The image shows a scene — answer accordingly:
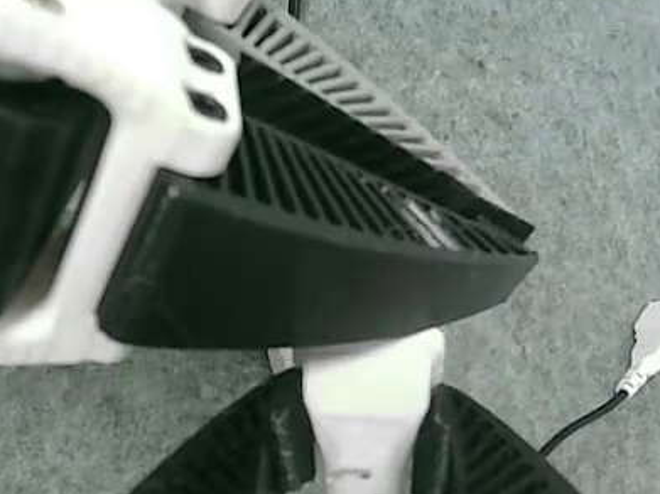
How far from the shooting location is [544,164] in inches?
14.78

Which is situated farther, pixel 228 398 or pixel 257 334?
pixel 228 398

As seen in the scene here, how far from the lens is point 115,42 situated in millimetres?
79

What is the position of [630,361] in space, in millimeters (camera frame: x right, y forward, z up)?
(152, 370, -58)

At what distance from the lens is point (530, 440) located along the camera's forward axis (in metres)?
0.34

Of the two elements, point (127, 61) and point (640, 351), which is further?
point (640, 351)

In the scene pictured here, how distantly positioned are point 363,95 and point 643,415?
299 mm

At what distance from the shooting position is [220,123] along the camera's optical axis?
0.277 ft

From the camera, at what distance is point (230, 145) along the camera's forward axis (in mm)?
86

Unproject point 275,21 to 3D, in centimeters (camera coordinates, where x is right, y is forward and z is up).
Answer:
(-0.9, 13.3, 3.8)

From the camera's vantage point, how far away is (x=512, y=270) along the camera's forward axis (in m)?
0.12

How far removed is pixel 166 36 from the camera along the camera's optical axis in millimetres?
89

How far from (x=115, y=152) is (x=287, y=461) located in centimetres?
5.8

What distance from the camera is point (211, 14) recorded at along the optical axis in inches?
4.82

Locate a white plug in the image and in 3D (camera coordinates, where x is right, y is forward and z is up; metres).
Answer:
[357,483], at (0.004, 0.118, -0.037)

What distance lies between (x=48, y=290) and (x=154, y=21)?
0.03m

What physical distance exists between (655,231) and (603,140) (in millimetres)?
57
